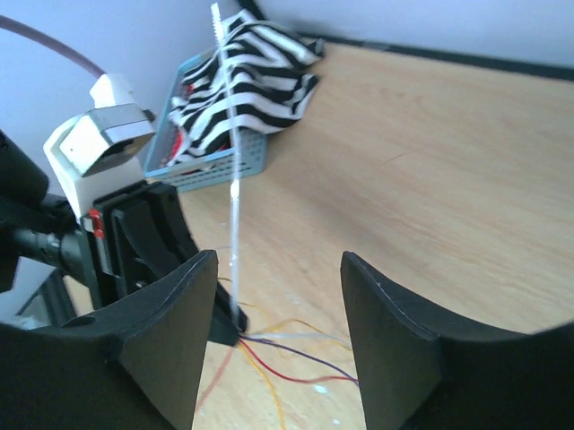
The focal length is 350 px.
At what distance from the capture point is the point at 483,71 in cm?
46.9

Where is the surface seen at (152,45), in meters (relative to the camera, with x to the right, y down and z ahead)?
(-0.281, -0.355, 0.720)

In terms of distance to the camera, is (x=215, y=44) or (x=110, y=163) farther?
(x=215, y=44)

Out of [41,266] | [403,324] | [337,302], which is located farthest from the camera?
[41,266]

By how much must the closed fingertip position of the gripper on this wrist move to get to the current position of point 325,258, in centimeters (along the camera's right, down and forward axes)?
(5.3, 3.6, 31.2)

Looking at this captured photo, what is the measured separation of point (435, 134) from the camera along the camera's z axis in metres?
0.463

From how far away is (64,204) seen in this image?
10.73 inches

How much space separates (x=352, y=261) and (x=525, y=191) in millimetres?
340

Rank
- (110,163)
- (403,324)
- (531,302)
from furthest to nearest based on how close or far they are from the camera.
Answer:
(531,302)
(110,163)
(403,324)

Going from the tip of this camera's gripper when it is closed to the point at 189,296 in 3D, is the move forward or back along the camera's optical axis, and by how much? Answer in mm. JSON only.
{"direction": "back", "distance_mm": 45}

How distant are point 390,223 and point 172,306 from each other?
0.382 meters

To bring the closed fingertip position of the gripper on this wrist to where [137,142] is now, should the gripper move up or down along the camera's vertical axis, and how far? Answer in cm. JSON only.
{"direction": "up", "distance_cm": 6.5}

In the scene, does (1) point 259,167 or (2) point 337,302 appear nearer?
(2) point 337,302

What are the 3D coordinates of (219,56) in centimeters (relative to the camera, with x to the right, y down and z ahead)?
(-12.2, -28.0, 61.1)

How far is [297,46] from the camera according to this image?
0.609 meters

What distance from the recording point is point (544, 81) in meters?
0.420

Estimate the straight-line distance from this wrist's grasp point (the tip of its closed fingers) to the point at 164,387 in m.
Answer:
0.073

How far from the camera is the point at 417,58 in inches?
21.24

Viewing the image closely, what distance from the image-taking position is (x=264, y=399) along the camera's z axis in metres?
0.414

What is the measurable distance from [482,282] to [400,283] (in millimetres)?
83

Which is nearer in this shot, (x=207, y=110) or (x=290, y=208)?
(x=290, y=208)

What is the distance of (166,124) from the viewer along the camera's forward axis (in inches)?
26.87

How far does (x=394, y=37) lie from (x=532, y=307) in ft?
1.569

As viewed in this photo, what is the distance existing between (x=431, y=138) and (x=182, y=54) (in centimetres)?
57.7

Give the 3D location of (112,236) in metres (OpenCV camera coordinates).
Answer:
(-0.113, 0.012, 0.225)

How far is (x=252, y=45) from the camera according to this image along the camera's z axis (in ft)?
1.936

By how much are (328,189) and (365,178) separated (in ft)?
0.182
